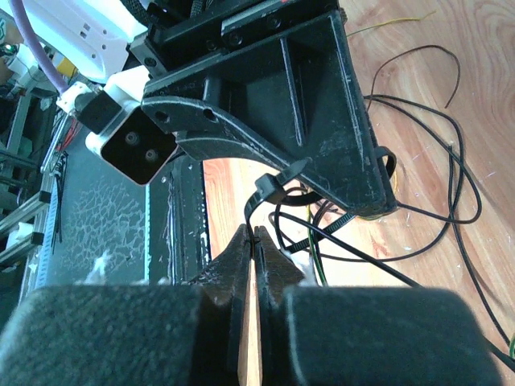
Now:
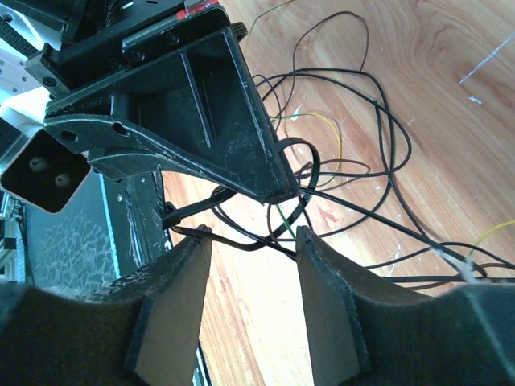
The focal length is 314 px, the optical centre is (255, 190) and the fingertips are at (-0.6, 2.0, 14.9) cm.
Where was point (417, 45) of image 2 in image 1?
[514, 98]
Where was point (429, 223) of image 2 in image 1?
[491, 283]
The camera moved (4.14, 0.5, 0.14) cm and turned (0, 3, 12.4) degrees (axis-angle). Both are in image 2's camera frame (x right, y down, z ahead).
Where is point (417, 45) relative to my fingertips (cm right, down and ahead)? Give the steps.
Same point in image 1: (514, 98)
Lens distortion: small
Corrected for the turn = (514, 98) rotated by (0, -3, -12.4) degrees = (463, 52)
Parallax in x = 463 - 417 = 46 px
Pixels from centre = 463 - 255 = 208 px
Depth = (focal length * move right - pixels from centre * move ahead) / parallax = (314 * 4.14 - 208 * 0.14) / 46 = (1299.96 - 29.12) / 46 = 1270.84 / 46 = 27.6 cm
Right of the camera ≈ 14.4 cm
Down from the camera ≈ -13.0 cm
From the fingertips = (right, down, depth) - fingertips = (14.4, -13.0, 27.6) - (-0.6, 2.0, 14.9) = (15.0, -15.0, 12.7) cm
Would the fingertips close on that exact spot? no
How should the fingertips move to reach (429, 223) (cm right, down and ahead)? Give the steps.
Same point in image 1: (491, 283)
Lens distortion: small
Corrected for the turn = (491, 283) rotated by (0, -3, -12.4) degrees = (480, 230)
Parallax in x = 480 - 429 = 51 px
Pixels from centre = 480 - 255 = 225 px
Depth = (focal length * move right - pixels from centre * move ahead) / parallax = (314 * 4.14 - 225 * 0.14) / 51 = (1299.96 - 31.5) / 51 = 1268.46 / 51 = 24.9 cm
Right of the camera = (x - centre x) * depth / focal length = (429 - 255) * 24.9 / 314 = 13.8 cm
Down from the camera = (y - centre y) * depth / focal length = (223 - 190) * 24.9 / 314 = 2.6 cm
From the fingertips = (right, down, depth) - fingertips = (13.8, 2.6, 24.9) - (-0.6, 2.0, 14.9) = (14.4, 0.6, 10.0) cm
Would the fingertips close on that exact spot? no
